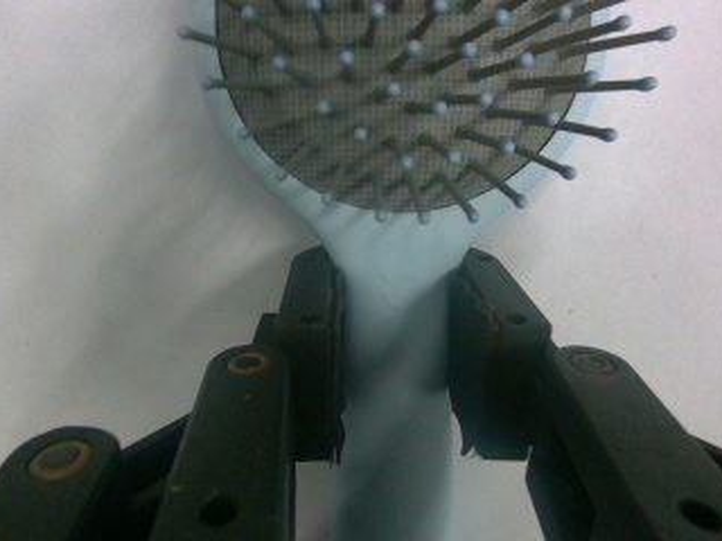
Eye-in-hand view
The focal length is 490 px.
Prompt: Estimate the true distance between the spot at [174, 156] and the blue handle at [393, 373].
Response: Looks like 6.3 centimeters.

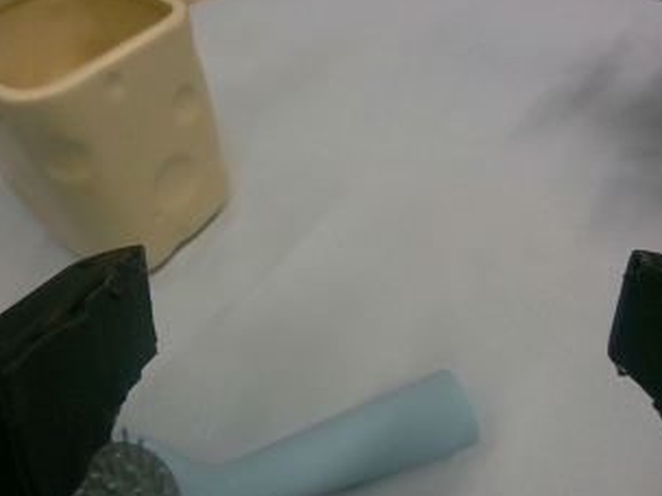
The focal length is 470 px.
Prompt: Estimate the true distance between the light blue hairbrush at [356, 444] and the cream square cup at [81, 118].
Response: Looks like 15.1 centimeters.

